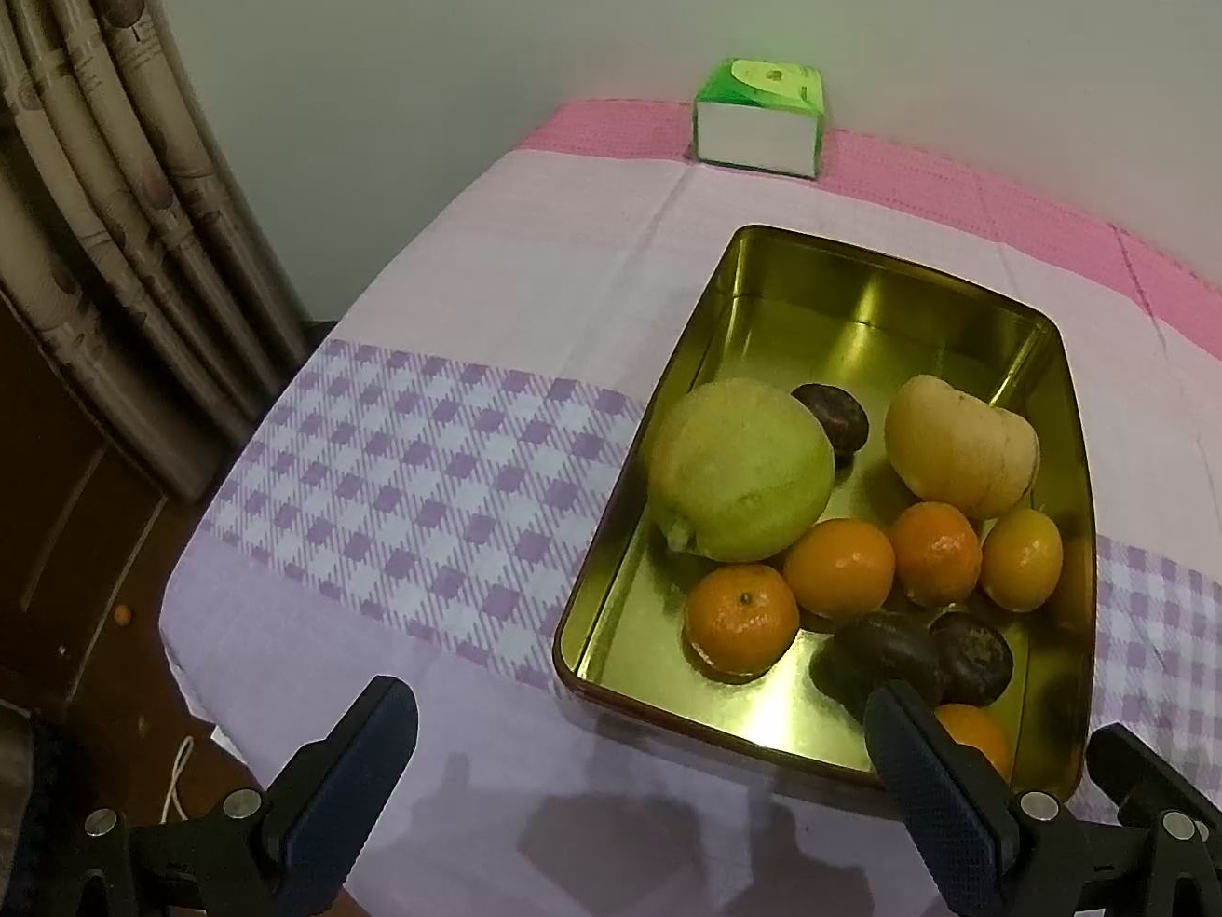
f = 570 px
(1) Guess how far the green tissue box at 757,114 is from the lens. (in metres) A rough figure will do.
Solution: 0.33 metres
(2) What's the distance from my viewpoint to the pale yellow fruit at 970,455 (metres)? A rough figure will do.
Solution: 0.18 metres
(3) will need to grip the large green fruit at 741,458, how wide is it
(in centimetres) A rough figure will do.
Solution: 6 centimetres
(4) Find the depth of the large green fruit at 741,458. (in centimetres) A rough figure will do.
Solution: 17 centimetres
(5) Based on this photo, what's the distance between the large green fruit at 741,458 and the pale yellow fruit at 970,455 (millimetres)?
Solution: 88 millimetres
